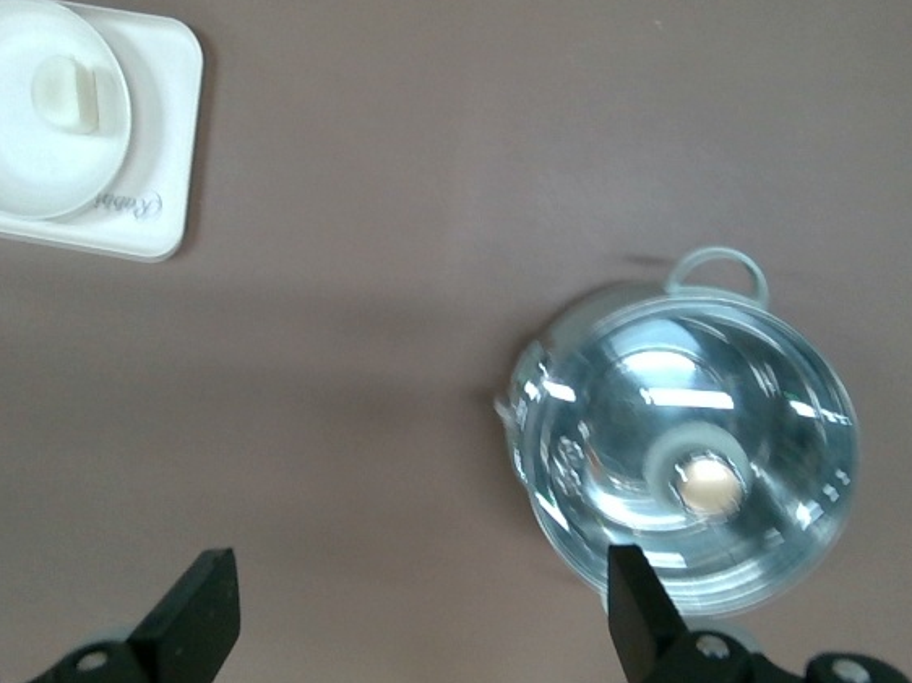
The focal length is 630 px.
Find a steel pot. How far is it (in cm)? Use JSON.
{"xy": [688, 456], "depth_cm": 41.8}
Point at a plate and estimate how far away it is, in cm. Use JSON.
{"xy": [7, 141], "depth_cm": 59.6}
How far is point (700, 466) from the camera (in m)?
0.412
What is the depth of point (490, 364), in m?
0.595
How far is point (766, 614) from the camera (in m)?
0.607
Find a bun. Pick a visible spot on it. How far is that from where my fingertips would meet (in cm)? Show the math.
Where the fingertips would meet: at (423, 557), depth ≈ 16.4 cm
Bun: at (72, 96), depth ≈ 56.4 cm
Forward = object depth − fingertip depth = 56.4 − 16.4 = 40.0 cm
Right of the fingertips ≈ -34.5 cm
Down from the fingertips ≈ -27.0 cm
Straight-line distance = √(forward² + right² + down²) = √(40.0² + (-34.5)² + (-27.0)²) = 59.3 cm
